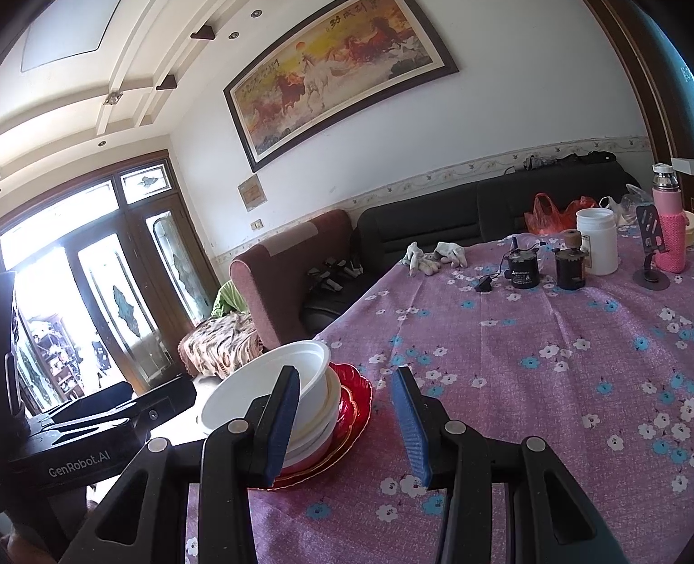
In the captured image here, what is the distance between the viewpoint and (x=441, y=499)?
0.17m

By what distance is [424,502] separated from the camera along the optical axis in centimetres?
17.1

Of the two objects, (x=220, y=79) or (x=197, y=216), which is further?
(x=197, y=216)

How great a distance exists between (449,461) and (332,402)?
18.3 cm

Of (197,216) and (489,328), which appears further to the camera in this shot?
(197,216)

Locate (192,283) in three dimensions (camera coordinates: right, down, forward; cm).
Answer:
(-186.8, -0.6, 300.9)

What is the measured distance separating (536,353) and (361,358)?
259 mm

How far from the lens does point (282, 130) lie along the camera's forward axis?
6.718ft

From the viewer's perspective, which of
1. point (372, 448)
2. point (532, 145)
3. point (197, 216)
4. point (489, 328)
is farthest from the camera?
point (197, 216)

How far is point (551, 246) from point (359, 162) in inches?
64.13

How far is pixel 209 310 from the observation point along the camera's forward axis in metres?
3.15

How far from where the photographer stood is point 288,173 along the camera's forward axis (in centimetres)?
221.3

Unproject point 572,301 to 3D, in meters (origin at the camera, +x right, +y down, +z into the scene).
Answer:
(0.348, 0.022, 0.326)

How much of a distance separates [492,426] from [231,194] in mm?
2981

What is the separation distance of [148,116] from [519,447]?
11.988 feet

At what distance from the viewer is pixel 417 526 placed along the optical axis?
151mm

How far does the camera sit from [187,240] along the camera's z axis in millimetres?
3019

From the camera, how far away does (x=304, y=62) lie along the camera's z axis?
167.0 cm

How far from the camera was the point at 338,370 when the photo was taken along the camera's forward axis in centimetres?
33.8

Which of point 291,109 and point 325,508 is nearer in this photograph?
point 325,508

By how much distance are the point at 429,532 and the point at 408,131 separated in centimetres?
192.3

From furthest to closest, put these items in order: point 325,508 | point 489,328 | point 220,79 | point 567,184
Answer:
1. point 220,79
2. point 567,184
3. point 489,328
4. point 325,508

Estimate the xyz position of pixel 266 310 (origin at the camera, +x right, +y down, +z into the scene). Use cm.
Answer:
(-42.3, 14.8, 141.5)
